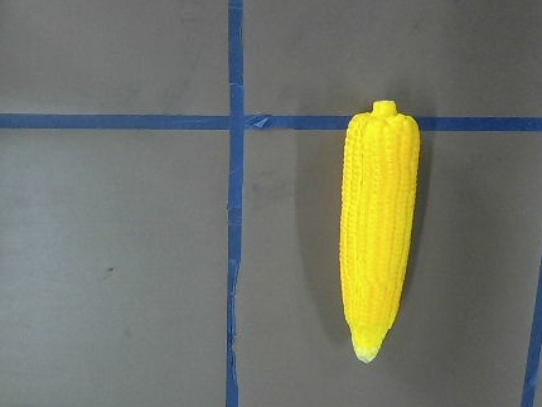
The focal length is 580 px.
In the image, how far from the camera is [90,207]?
16.63 inches

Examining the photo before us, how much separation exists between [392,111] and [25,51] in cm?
25.2

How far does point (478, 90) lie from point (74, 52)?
0.283 metres

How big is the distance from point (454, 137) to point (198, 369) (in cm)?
26.1

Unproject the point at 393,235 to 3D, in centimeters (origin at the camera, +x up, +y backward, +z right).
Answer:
(-2.1, -39.1, 8.2)

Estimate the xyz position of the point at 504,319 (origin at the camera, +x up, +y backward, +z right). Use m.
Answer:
(-0.091, -0.458, 0.182)

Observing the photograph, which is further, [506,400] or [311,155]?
[506,400]

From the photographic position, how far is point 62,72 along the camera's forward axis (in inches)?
15.85

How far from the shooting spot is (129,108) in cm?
41.0

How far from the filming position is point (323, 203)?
0.432 m

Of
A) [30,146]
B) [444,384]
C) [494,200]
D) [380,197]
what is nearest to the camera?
[380,197]

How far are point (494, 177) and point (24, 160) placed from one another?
0.341 meters

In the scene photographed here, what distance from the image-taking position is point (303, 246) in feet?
1.436

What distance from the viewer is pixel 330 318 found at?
450 mm

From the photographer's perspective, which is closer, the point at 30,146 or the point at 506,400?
the point at 30,146

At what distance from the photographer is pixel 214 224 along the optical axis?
430 mm

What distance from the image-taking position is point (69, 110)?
1.338 ft

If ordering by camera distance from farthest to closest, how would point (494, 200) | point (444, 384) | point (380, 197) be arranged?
point (444, 384) → point (494, 200) → point (380, 197)

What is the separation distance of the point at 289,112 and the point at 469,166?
13.8cm

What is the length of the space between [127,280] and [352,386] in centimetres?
19.6

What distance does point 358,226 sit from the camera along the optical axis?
394 mm

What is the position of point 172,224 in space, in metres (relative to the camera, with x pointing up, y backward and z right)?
(-0.016, -0.428, -0.073)

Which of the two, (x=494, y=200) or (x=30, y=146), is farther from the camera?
(x=494, y=200)
